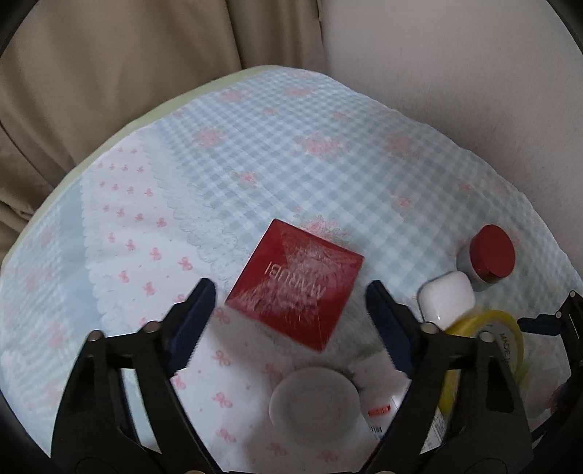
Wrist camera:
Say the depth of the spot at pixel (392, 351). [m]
0.074 m

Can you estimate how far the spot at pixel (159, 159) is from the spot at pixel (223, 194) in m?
0.129 m

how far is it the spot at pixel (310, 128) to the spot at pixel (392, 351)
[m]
0.261 m

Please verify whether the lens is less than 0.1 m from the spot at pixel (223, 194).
nope

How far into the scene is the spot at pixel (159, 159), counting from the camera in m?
0.258 m

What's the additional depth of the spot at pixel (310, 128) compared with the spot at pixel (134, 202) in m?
0.043 m

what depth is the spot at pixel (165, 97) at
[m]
0.372 m

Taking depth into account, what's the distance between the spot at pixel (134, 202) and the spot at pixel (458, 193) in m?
0.385 m

